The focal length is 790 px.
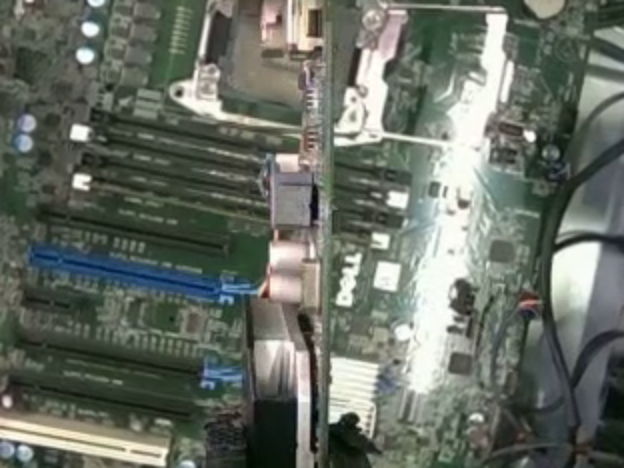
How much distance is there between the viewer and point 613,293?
41.3 centimetres

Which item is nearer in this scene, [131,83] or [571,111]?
[131,83]

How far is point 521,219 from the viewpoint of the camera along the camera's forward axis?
390 mm

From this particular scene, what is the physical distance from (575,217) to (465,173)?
0.208 feet

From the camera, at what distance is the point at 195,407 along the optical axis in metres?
0.38

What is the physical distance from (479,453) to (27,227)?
246 mm

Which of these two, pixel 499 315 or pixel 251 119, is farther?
pixel 499 315

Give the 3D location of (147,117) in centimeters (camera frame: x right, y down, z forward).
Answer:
(-7.7, -5.5, 36.1)

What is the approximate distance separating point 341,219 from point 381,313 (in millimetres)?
50

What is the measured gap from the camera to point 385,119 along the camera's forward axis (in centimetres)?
37.3

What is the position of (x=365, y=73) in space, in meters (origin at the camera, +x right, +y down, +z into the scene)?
(0.024, -0.075, 0.366)

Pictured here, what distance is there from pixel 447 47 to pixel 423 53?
1.2 centimetres

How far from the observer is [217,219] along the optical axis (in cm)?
37.0

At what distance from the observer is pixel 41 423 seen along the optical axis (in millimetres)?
363

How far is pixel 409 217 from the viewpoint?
1.252ft

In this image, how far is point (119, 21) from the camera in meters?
0.35

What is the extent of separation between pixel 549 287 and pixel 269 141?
5.99 inches

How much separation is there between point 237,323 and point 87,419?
85mm

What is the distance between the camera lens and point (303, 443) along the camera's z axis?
0.14 metres

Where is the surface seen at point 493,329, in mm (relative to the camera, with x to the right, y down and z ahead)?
(88, 46, 394)
